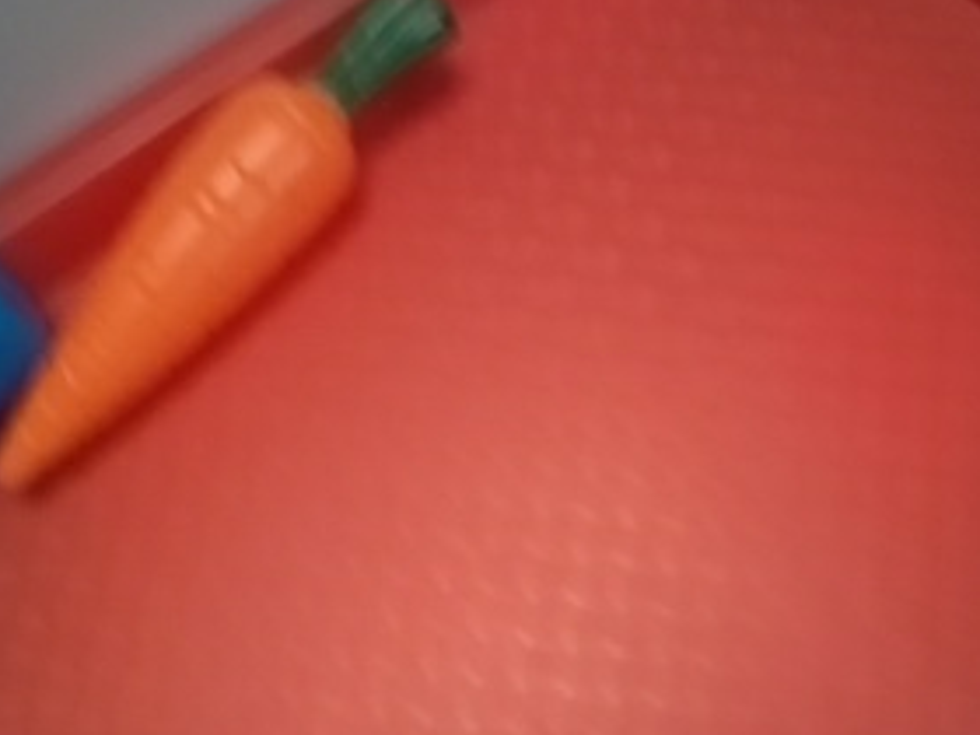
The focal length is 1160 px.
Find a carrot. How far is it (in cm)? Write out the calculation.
Pixel: (257, 183)
Edges: (160, 179), (264, 283)
Size in the image = √((264 − 160)² + (283 − 179)²) = 147 px
Actual size ≈ 3.0 cm
Depth = focal length × actual size / size in the image = 1160 × 3.0 / 147 = 23.7 cm
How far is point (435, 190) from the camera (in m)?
0.25
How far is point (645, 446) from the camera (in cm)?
23.4
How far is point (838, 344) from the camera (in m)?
0.24
